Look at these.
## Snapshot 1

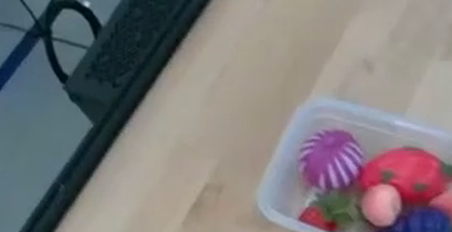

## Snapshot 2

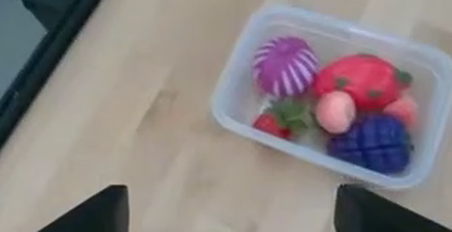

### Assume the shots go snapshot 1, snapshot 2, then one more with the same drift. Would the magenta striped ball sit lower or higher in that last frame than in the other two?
Higher

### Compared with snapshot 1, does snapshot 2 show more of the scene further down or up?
Down

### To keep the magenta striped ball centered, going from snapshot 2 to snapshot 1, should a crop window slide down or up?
Down

